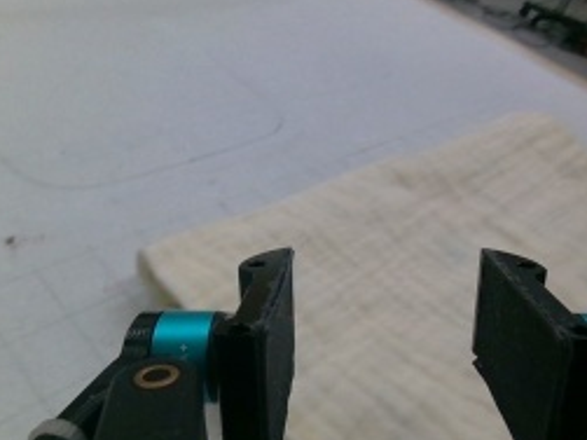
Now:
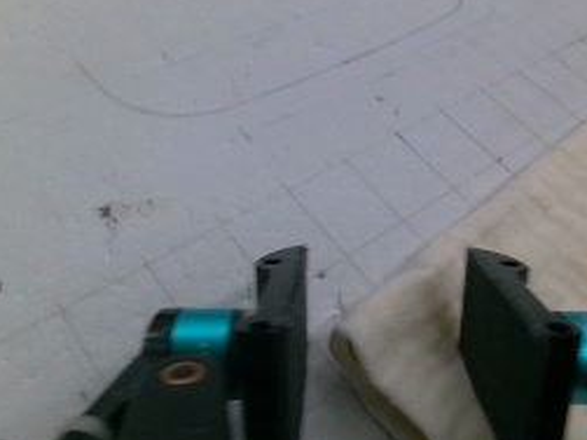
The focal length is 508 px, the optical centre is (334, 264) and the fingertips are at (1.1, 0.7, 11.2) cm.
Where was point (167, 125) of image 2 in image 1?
[59, 193]
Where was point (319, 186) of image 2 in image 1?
[162, 231]
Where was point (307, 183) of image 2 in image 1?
[154, 229]
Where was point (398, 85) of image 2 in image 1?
[227, 175]
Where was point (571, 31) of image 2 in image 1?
[355, 147]
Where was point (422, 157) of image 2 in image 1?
[235, 217]
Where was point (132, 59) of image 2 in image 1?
[38, 153]
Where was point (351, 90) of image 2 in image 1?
[193, 177]
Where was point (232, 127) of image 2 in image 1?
[105, 196]
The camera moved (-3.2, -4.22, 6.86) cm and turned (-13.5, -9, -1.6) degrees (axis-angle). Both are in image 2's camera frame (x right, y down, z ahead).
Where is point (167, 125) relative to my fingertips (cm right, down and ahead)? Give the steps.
In image 1: (59, 193)
Lens distortion: small
Without the rotation = (59, 193) rotated by (13.5, 9, 1.6) degrees = (145, 67)
Shift in y = 67 - 125 = -58 px
Pixels from centre = 67 - 264 = -197 px
Depth = (focal length × move down - pixels from centre × move ahead) / shift = (508 × (-4.22) - (-197) × 6.86) / (-58) = (-2143.76 - (-1351.42)) / (-58) = -792.34 / (-58) = 13.7 cm
Right of the camera = (x - centre x) × depth / focal length = (167 - 334) × 13.7 / 508 = -4.5 cm
Down from the camera = (y - centre y) × depth / focal length = (125 - 264) × 13.7 / 508 = -3.7 cm
From the fingertips = (right, down, depth) - fingertips = (-4.5, -3.7, 13.7) - (1.1, 0.7, 11.2) = (-5.6, -4.4, 2.5) cm
Is that point where the fingertips would close? no
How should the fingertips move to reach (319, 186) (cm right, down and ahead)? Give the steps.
In image 1: (162, 231)
Lens distortion: small
Without the rotation = (162, 231) rotated by (13.5, 9, 1.6) degrees = (245, 106)
Shift in y = 106 - 186 = -80 px
Pixels from centre = 106 - 264 = -158 px
Depth = (focal length × move down - pixels from centre × move ahead) / shift = (508 × (-4.22) - (-158) × 6.86) / (-80) = (-2143.76 - (-1083.88)) / (-80) = -1059.88 / (-80) = 13.2 cm
Right of the camera = (x - centre x) × depth / focal length = (319 - 334) × 13.2 / 508 = -0.4 cm
Down from the camera = (y - centre y) × depth / focal length = (186 - 264) × 13.2 / 508 = -2.0 cm
From the fingertips = (right, down, depth) - fingertips = (-0.4, -2.0, 13.2) - (1.1, 0.7, 11.2) = (-1.5, -2.7, 2.0) cm
Is that point where the fingertips would close? no
